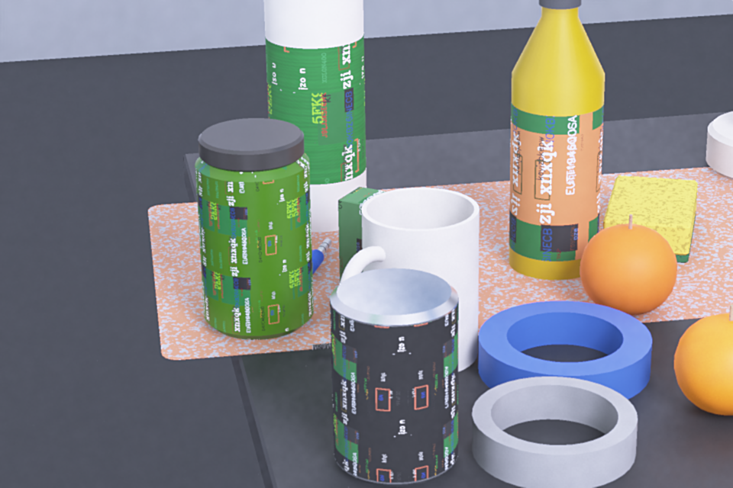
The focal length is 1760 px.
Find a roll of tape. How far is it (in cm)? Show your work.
Location: (566, 329)
Opposite edges: (479, 340), (651, 354)
Size in pixels = √((651 - 479)² + (354 - 340)²) = 173 px
Real size ≈ 11.1 cm
Distance from the camera = focal length · real size / size in pixels = 1760 · 11.1 / 173 = 112.9 cm
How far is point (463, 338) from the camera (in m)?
1.15
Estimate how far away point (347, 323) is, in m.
0.99
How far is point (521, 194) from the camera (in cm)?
127.5
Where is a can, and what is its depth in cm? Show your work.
Location: (395, 376)
Opposite edges: (332, 377), (457, 377)
Size in pixels = 457 - 332 = 125 px
Real size ≈ 7.2 cm
Distance from the camera = focal length · real size / size in pixels = 1760 · 7.2 / 125 = 101.4 cm
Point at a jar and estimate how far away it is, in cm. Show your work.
Location: (255, 228)
Opposite edges: (249, 118), (262, 339)
Size in pixels = √((262 - 249)² + (339 - 118)²) = 221 px
Real size ≈ 15.2 cm
Distance from the camera = focal length · real size / size in pixels = 1760 · 15.2 / 221 = 121.0 cm
